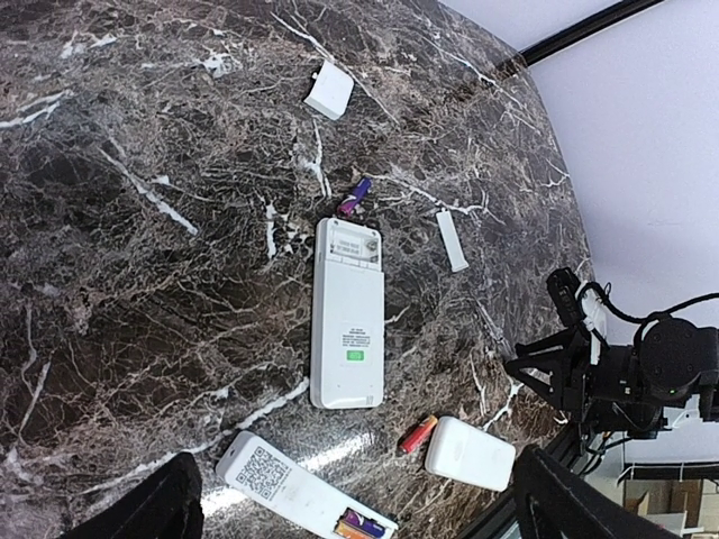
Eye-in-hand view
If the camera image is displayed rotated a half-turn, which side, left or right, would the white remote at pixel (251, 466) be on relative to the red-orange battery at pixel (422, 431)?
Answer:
Right
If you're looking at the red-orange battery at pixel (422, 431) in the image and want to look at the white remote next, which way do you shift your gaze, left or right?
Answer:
Left
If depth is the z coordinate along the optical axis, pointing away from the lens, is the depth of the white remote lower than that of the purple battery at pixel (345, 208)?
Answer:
Yes
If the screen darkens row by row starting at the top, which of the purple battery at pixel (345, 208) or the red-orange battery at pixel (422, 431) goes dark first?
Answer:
The purple battery
